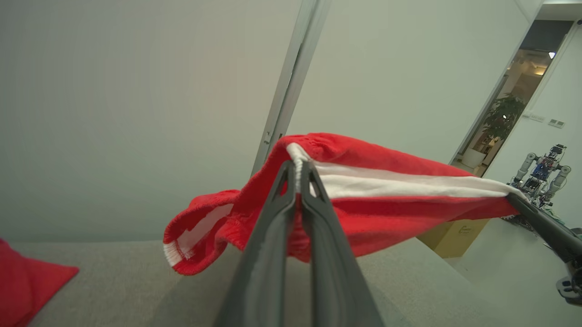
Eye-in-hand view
Q1. Give me the range from the camera to the spot at pixel column 423, row 33. Measure in m.
A1. About 0.631 m from the camera.

Q2. Give me the range from the camera to the spot at pixel column 150, row 133. Measure in m.
A2. About 0.439 m from the camera.

Q3. Give me the range from the camera to the spot at pixel column 501, row 315. Measure in m.
A3. About 0.414 m from the camera.

Q4. Give me the range from the camera to the spot at pixel column 318, row 42. Measure in m.
A4. About 0.539 m from the camera.

Q5. Give me the range from the camera to the spot at pixel column 346, row 122. Measure in m.
A5. About 0.692 m from the camera.

Q6. Give me the range from the camera to the spot at pixel column 423, row 145. Measure in m.
A6. About 0.884 m from the camera.

Q7. What's the z-distance of the spot at pixel column 94, row 37 from the camera? Measure in m.
A7. Roughly 0.321 m.

Q8. How far is the spot at pixel column 423, row 33 to the spot at pixel column 318, row 42? Measure in m.
A8. That's roughly 0.344 m.

